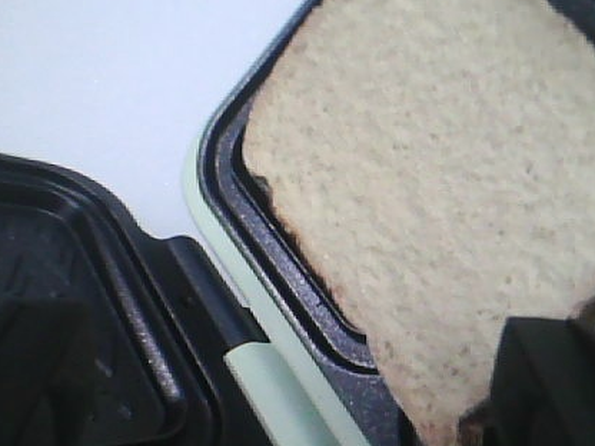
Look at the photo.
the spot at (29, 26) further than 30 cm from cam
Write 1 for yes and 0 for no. 1
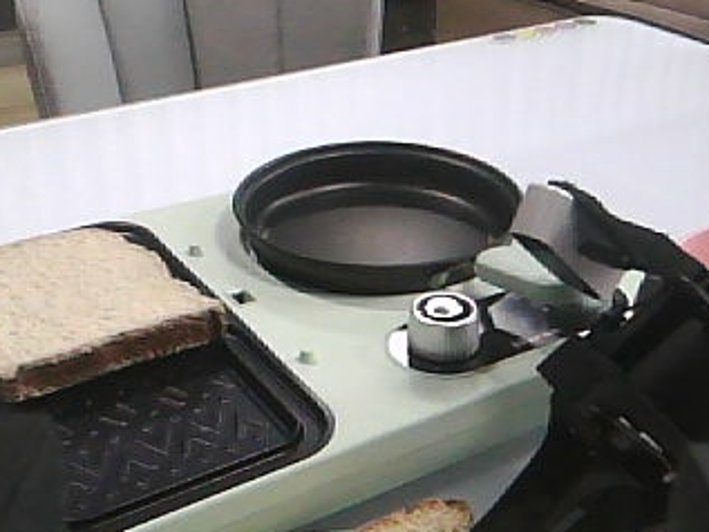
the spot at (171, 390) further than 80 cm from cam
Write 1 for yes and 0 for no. 0
